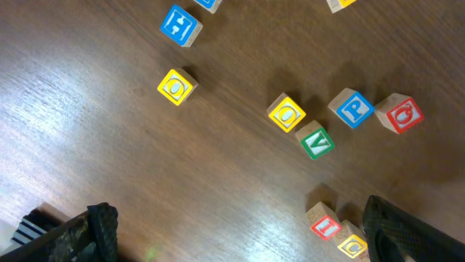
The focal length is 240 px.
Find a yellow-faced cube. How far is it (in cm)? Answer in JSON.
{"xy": [178, 84], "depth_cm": 26.2}
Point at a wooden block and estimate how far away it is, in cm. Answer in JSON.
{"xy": [286, 113], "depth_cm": 26.2}
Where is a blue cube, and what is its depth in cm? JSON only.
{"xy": [182, 26], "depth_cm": 24.2}
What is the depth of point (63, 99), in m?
0.311
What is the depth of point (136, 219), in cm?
36.4
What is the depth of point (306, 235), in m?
0.346
